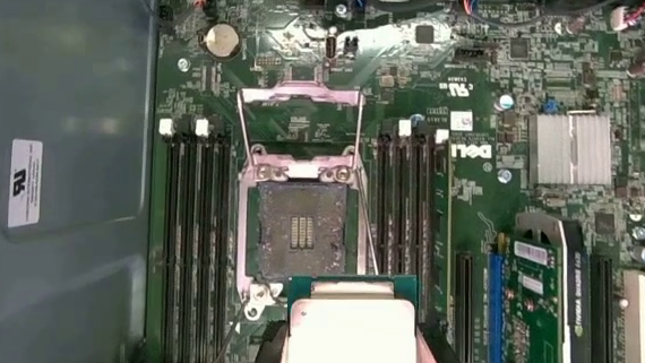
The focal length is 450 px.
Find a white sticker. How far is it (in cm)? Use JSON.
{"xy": [25, 178], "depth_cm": 15.7}
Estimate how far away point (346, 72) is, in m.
0.273
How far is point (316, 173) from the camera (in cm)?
26.3
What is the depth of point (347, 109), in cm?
27.2
